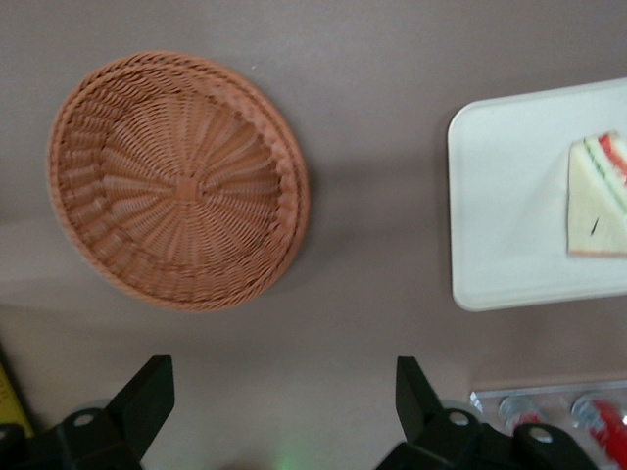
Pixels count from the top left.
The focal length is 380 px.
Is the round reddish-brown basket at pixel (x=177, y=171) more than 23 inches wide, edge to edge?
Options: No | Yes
No
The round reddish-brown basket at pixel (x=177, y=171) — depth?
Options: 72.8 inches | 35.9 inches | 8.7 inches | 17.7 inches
17.7 inches
